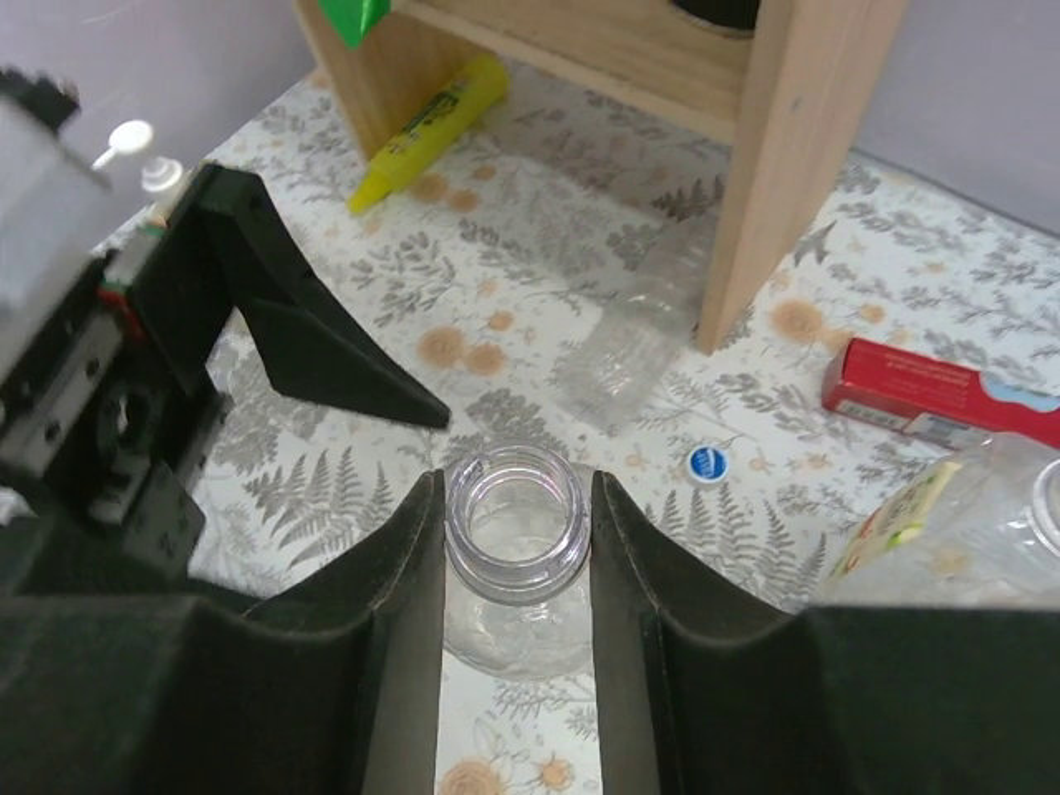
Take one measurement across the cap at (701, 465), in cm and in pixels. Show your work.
Real size ≈ 3.0 cm
Edges: (684, 465), (727, 465)
Apparent size = 727 - 684 = 43 px
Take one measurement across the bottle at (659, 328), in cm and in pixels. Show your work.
Real size ≈ 6.9 cm
Edges: (618, 296), (683, 347)
Apparent size = √((683 - 618)² + (347 - 296)²) = 83 px
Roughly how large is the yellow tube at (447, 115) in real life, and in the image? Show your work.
Real size ≈ 21.3 cm
Edges: (350, 209), (502, 64)
Apparent size = √((502 - 350)² + (209 - 64)²) = 210 px
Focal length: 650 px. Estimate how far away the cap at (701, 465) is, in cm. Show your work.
Depth = focal length · real size / apparent size = 650 · 3.0 / 43 = 45.3 cm
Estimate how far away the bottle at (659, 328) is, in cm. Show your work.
Depth = focal length · real size / apparent size = 650 · 6.9 / 83 = 54.0 cm
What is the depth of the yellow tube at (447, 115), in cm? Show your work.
Depth = focal length · real size / apparent size = 650 · 21.3 / 210 = 65.9 cm
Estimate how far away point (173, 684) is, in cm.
3.7
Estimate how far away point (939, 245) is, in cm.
52.9
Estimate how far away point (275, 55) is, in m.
0.730
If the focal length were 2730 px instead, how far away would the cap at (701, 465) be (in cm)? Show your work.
Depth = focal length · real size / apparent size = 2730 · 3.0 / 43 = 190.5 cm
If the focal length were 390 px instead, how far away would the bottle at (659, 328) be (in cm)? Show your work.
Depth = focal length · real size / apparent size = 390 · 6.9 / 83 = 32.4 cm
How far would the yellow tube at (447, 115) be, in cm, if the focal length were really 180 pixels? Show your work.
Depth = focal length · real size / apparent size = 180 · 21.3 / 210 = 18.3 cm
